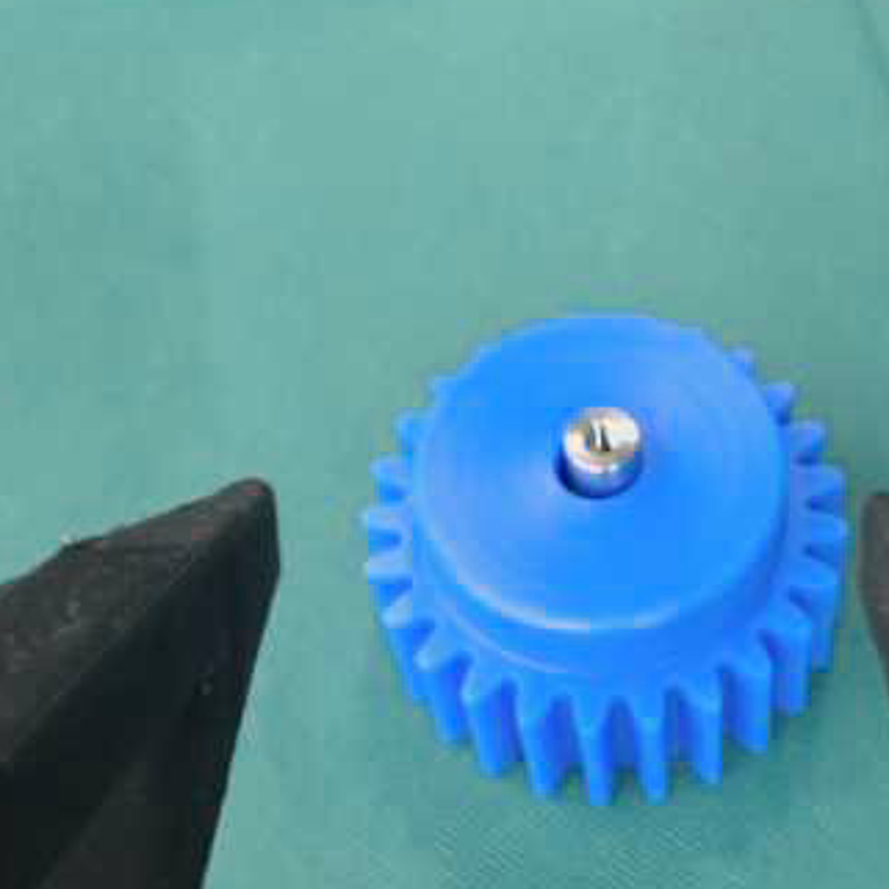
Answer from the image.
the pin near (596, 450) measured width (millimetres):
13
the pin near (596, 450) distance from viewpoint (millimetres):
277
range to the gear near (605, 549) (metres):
0.27
